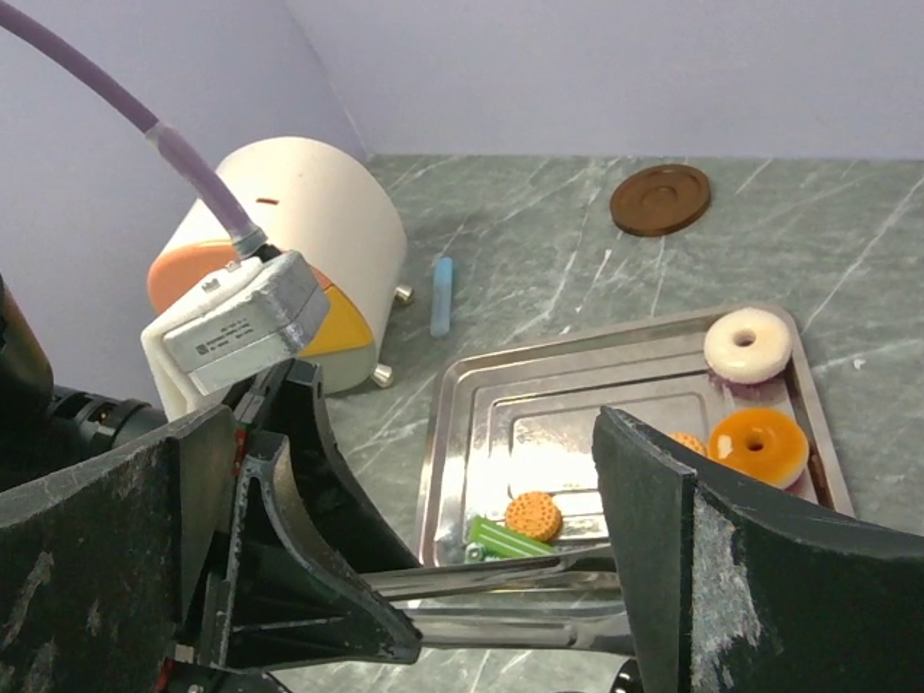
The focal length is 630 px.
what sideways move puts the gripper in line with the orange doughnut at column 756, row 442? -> right 25.3 cm
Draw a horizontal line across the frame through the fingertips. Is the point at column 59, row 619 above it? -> no
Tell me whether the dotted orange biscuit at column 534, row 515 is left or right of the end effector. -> right
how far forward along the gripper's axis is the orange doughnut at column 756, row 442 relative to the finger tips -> 17.4 cm
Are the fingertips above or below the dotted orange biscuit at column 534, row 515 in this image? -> above
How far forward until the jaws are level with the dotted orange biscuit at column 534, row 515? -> 15.5 cm
